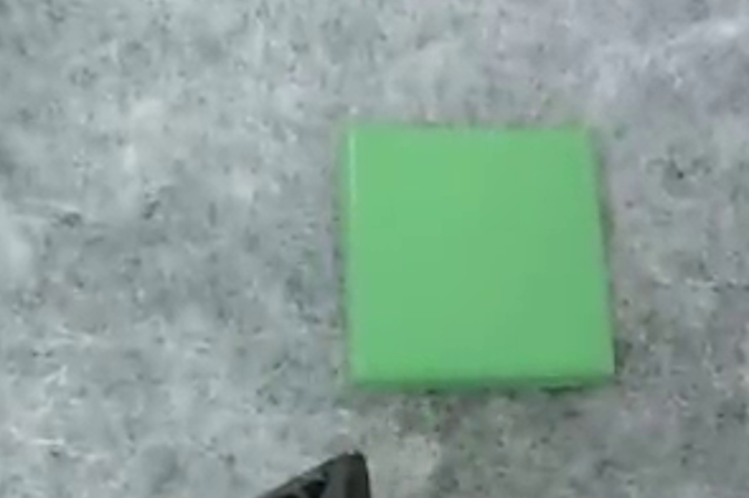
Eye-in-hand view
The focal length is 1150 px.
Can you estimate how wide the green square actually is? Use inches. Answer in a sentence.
To fit around the green square, the fingers should spread 1.4 inches.
